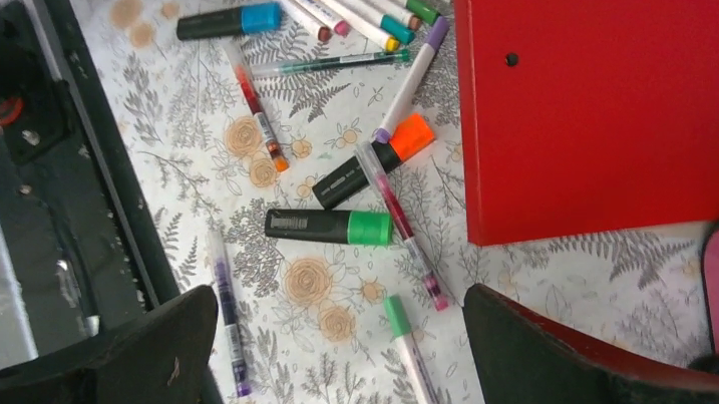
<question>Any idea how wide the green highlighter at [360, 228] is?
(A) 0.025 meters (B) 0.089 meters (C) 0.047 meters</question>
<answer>A</answer>
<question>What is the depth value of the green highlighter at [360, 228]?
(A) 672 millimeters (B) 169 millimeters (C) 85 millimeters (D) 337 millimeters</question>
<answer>D</answer>
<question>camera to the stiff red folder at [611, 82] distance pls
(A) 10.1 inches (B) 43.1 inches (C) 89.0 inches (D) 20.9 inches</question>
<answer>A</answer>
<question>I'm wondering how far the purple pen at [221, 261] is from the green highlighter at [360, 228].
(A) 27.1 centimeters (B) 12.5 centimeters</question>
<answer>B</answer>
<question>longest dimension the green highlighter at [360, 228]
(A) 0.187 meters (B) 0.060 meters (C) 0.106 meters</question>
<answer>C</answer>
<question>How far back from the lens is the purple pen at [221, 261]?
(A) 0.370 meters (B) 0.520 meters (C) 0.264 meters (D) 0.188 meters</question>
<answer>A</answer>
